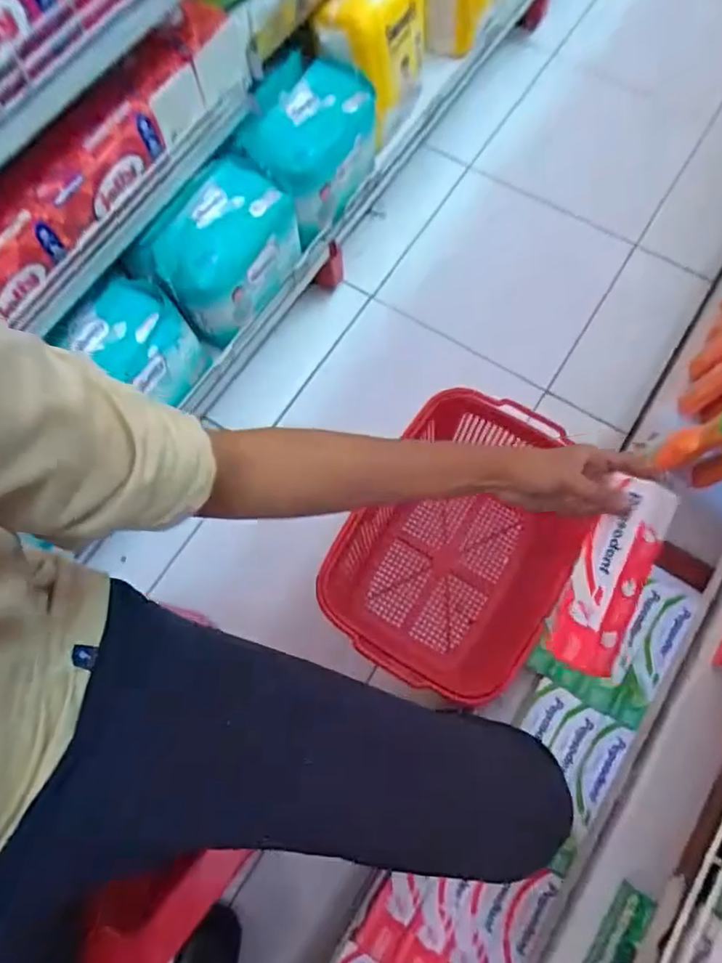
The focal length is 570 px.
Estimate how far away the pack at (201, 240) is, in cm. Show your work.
Opposite edges: (288, 195), (181, 314)
Real size ≈ 24.5 cm
Size in pixels = sqrt((288 - 181)^2 + (314 - 195)^2) = 160 px
Depth = focal length * real size / size in pixels = 570 * 24.5 / 160 = 87.3 cm
